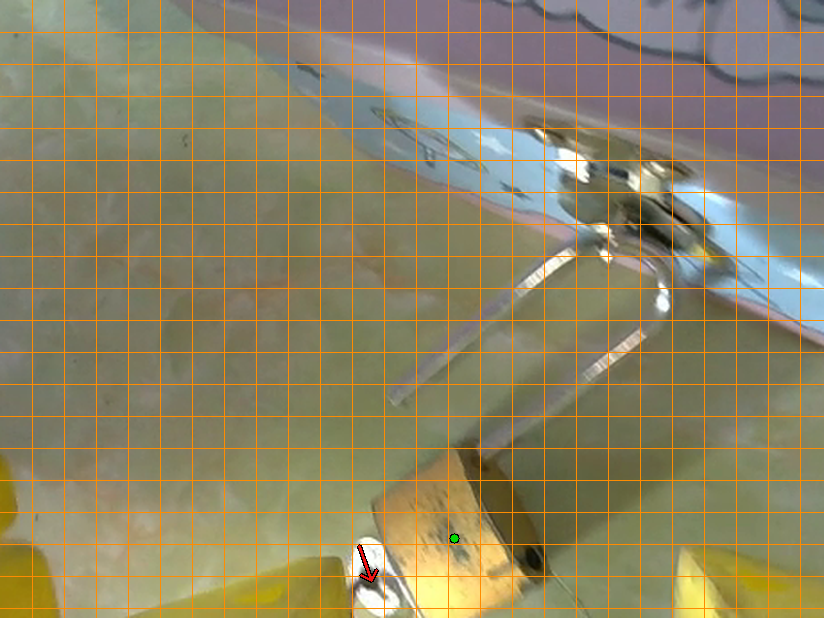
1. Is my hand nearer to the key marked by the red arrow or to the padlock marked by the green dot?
The padlock
